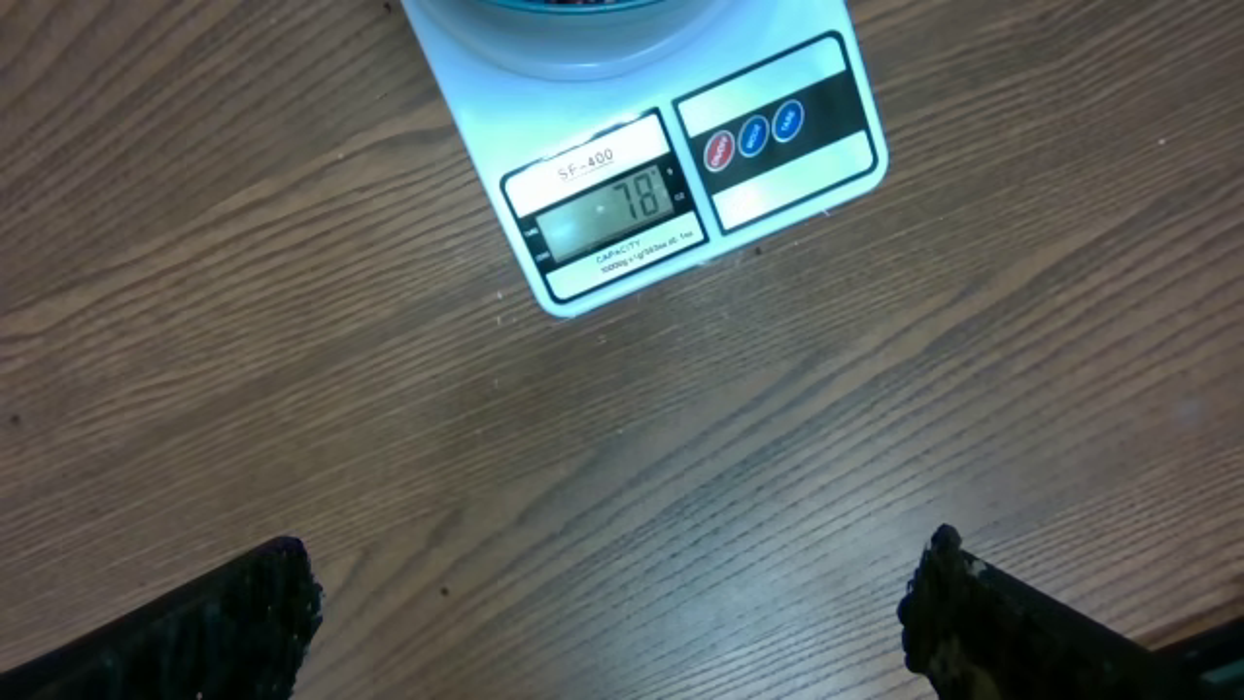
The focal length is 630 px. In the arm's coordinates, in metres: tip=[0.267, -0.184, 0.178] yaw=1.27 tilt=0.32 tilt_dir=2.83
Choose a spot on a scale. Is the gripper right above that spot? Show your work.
Scale: pixel (652, 137)
Spot straight below the gripper: (620, 369)
Offset right in the picture ≈ 0.011 m
Offset up in the picture ≈ 0.096 m
Picture right, in the arm's axes = (cos(yaw), sin(yaw)) = (cos(1.27), sin(1.27)) = (0.296, 0.955)
Picture up, in the arm's axes = (-sin(yaw), cos(yaw)) = (-0.955, 0.296)
Move = offset right * picture right + offset up * picture up = 0.011 * (0.296, 0.955) + 0.096 * (-0.955, 0.296) = (-0.088, 0.039) m
Target = tip + move = (0.267, -0.184) + (-0.088, 0.039) = (0.179, -0.145) m
Length of the move = sqrt((-0.088)^2 + 0.039^2) = 0.096 m
Lined up (within 0.02 m)? 0.096 >= 0.02, so no
